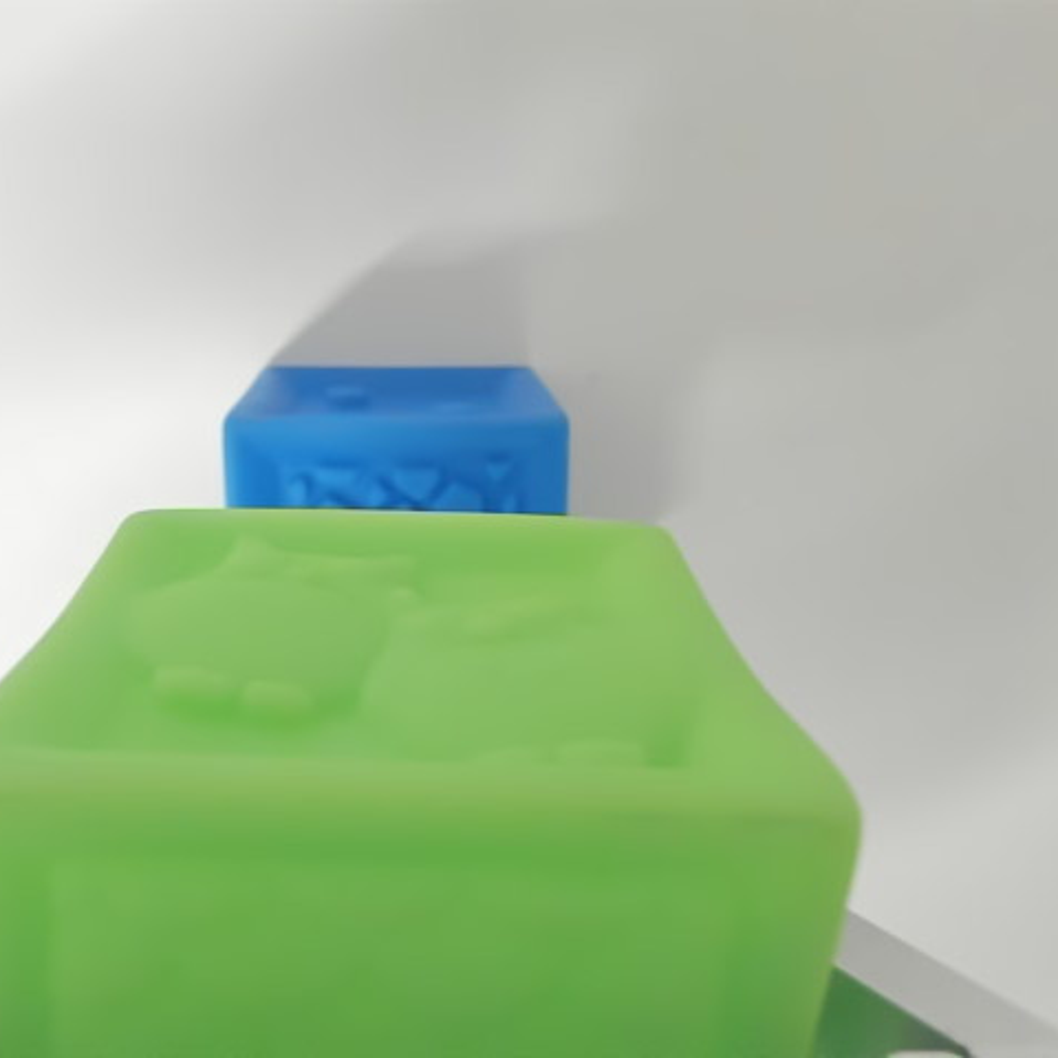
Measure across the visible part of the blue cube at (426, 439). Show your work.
True span ≈ 5.3 cm
Endpoints: (225, 439), (567, 439)
Apparent span = 567 - 225 = 342 px
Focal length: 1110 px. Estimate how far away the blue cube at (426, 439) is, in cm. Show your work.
Depth = focal length × true span / apparent span = 1110 × 5.3 / 342 = 17.2 cm
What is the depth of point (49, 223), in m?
0.212
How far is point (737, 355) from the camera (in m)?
0.218
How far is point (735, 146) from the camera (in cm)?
20.7
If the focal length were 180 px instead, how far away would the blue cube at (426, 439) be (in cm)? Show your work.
Depth = focal length × true span / apparent span = 180 × 5.3 / 342 = 2.8 cm
